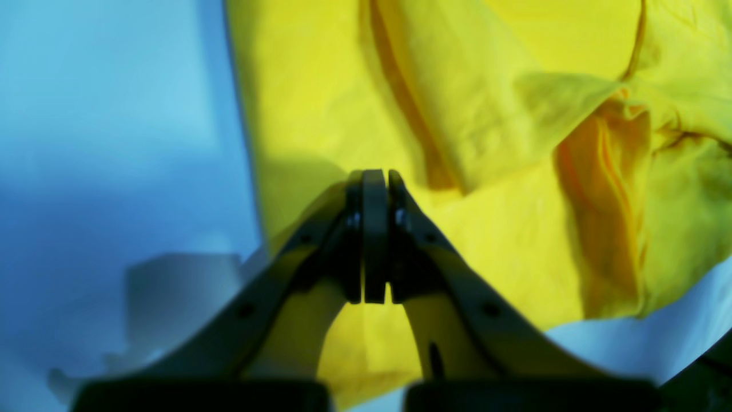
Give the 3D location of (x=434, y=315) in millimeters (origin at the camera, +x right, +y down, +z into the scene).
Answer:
(16, 27, 78)

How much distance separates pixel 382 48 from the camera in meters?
0.14

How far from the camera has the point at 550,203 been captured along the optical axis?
182 millimetres

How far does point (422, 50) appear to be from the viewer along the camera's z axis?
0.13 metres

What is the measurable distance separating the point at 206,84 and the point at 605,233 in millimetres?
225

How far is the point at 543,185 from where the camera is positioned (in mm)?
178

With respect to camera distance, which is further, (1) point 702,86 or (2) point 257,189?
(1) point 702,86

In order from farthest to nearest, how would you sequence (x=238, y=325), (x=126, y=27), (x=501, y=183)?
(x=501, y=183) > (x=126, y=27) > (x=238, y=325)

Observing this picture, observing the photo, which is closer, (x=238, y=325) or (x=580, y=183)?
(x=238, y=325)

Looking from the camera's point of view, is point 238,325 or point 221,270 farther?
point 221,270

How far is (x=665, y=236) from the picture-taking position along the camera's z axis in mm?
206

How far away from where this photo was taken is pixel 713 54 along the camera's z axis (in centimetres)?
20.9

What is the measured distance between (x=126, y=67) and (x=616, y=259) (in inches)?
10.39

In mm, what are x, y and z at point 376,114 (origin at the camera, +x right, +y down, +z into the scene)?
(2, -44, 145)

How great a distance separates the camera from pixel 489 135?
0.441 ft

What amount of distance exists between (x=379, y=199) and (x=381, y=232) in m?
0.01

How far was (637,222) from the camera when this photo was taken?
0.602ft

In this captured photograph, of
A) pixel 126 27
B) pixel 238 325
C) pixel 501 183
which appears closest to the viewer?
pixel 238 325

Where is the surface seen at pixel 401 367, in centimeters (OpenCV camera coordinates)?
(1.5, 8.1, 16.0)

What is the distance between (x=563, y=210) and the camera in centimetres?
18.5

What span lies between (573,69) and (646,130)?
0.170ft

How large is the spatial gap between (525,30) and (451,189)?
0.328 ft

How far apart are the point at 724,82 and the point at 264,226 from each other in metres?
0.32
